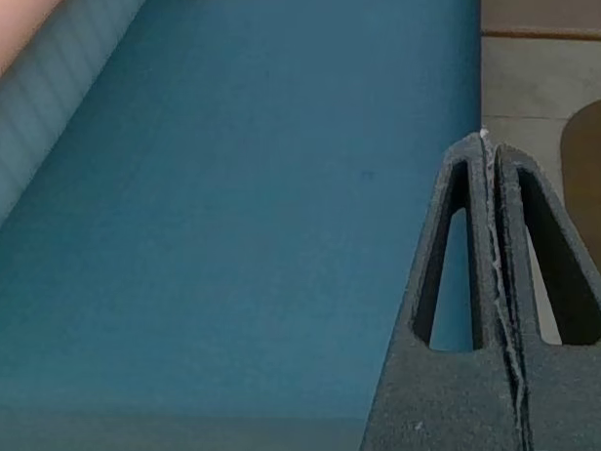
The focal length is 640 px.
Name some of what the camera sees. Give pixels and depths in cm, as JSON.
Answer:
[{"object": "blue bench seat", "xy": [220, 196], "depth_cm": 69.6}]

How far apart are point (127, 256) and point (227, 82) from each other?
0.269m

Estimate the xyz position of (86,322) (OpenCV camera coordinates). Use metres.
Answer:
(-0.185, 0.085, 0.620)

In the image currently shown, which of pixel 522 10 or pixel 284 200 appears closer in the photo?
pixel 284 200

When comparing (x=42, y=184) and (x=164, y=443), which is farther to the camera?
(x=42, y=184)

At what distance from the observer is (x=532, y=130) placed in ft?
4.388

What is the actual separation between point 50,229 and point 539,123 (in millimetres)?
1037

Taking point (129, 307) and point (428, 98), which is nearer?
point (129, 307)

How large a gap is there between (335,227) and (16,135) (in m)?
0.348

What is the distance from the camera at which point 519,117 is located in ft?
4.491

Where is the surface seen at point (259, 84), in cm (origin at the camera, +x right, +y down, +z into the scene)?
(-4.9, -17.7, 81.0)

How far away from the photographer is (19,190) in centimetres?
73.4

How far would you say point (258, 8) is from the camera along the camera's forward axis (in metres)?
0.918

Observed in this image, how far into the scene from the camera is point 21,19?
66.0 centimetres

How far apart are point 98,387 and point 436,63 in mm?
527

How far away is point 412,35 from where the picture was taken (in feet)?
2.746

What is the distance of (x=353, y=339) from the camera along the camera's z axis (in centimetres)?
56.7

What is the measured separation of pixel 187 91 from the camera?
81.7 centimetres
